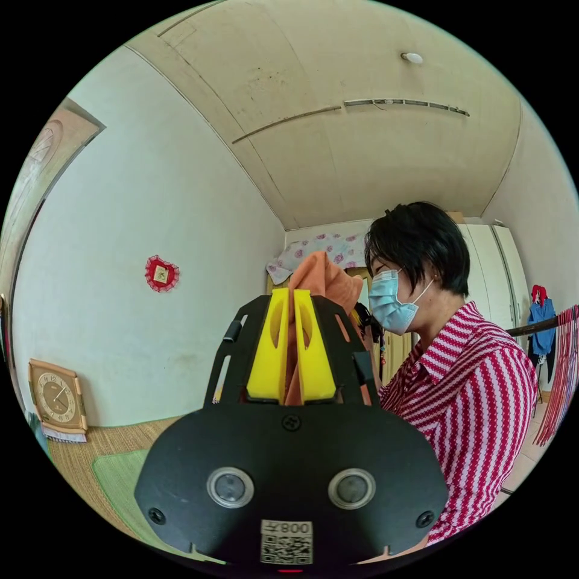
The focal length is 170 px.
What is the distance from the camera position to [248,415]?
0.161ft

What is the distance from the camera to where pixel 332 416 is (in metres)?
0.049

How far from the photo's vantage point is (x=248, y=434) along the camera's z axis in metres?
0.043

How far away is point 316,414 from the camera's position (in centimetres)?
5.0
